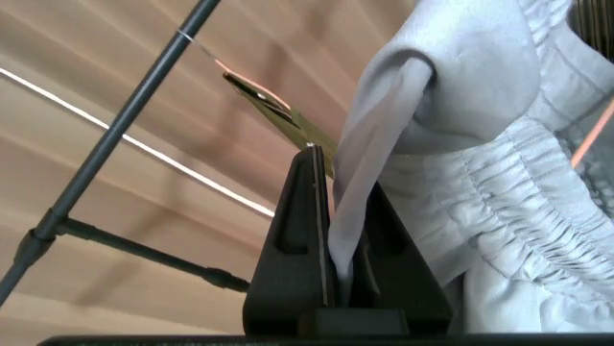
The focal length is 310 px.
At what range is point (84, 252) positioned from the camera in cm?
63.5

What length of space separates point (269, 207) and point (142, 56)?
497 mm

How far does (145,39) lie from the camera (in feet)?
1.853

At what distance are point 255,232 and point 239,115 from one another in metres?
0.343

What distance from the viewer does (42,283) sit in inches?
23.85

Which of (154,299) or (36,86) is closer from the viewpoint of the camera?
(36,86)

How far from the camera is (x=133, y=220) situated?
683 millimetres

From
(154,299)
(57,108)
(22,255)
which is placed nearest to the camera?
(22,255)

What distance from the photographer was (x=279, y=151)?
864 mm

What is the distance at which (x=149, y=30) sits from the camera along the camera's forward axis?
0.561m

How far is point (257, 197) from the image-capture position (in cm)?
87.0

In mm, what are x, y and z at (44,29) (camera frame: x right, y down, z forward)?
(-409, -226, 490)

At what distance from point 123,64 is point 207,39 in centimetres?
17.4

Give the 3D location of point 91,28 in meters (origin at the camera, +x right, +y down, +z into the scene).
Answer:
(-0.355, -0.242, 0.519)

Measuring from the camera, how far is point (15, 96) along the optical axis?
499mm

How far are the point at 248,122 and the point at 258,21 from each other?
0.234 metres

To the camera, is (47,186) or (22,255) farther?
(47,186)

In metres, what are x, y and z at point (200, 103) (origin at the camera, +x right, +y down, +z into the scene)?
(-0.229, -0.155, 0.700)

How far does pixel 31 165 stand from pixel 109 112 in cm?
15.5

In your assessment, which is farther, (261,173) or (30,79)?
(261,173)

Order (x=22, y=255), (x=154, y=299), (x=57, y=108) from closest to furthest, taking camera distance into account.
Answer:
(x=22, y=255), (x=57, y=108), (x=154, y=299)

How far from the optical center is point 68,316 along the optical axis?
2.141 ft

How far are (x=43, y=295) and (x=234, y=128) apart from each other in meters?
0.519
